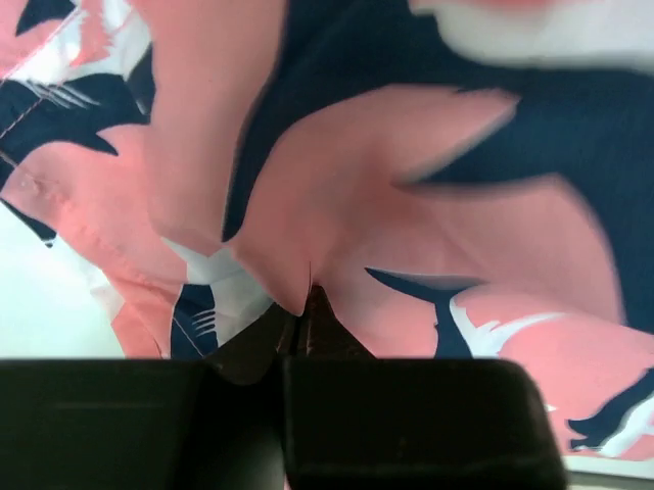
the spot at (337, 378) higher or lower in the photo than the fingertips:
Lower.
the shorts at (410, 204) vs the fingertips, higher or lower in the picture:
Higher.
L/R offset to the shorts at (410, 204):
32 millimetres to the right.
